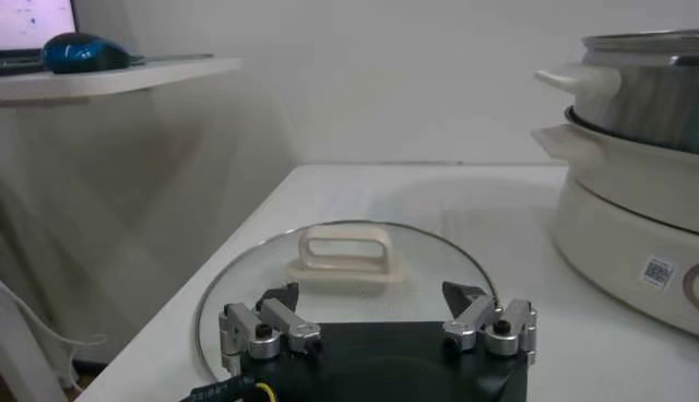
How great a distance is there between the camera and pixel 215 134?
732mm

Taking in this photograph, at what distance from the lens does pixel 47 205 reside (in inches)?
34.39

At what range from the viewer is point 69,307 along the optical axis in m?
1.014

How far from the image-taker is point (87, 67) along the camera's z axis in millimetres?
361

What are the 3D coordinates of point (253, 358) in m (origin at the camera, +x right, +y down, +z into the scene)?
(-0.041, 0.064, 0.148)

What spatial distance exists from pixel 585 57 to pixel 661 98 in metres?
0.093

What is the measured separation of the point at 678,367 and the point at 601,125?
19.3 cm

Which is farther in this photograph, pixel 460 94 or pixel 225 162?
pixel 225 162

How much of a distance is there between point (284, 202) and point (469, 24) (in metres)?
0.416

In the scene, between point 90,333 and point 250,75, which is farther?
point 90,333

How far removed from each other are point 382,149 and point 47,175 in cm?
78.9

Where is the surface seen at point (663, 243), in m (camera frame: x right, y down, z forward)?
(0.236, 0.029, 0.269)

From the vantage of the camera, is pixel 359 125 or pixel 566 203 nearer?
pixel 566 203

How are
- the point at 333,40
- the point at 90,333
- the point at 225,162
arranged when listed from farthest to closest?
the point at 90,333 > the point at 225,162 > the point at 333,40

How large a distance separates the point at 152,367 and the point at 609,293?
0.394 metres

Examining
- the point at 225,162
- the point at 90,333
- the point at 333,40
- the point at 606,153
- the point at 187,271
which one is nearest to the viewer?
the point at 606,153

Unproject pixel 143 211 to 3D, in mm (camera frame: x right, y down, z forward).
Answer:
(-491, 16, 836)

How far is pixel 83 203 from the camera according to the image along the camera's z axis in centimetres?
85.4

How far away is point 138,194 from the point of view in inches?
32.28

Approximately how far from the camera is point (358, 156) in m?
0.706

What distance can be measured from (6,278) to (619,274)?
1.398 metres

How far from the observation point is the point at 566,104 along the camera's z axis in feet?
2.002

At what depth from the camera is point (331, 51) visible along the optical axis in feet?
2.078
